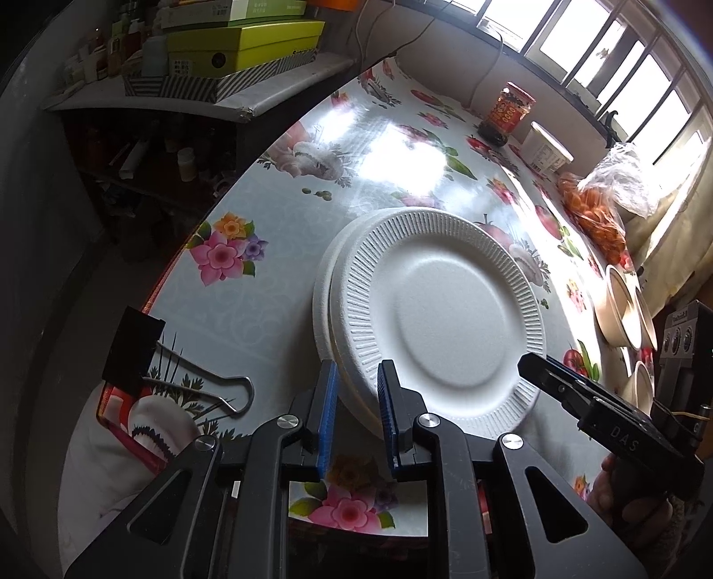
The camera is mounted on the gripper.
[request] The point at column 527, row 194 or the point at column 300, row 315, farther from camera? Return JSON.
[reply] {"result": "point at column 527, row 194"}
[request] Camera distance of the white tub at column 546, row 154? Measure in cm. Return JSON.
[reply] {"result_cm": 39.6}
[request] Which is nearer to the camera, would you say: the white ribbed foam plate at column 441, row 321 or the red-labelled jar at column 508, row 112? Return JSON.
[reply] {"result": "white ribbed foam plate"}
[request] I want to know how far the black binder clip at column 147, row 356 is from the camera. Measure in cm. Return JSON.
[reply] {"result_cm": 12.3}
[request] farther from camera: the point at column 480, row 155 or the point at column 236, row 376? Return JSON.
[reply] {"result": "point at column 480, row 155"}
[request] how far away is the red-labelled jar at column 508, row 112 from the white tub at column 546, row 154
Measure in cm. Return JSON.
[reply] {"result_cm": 12.4}
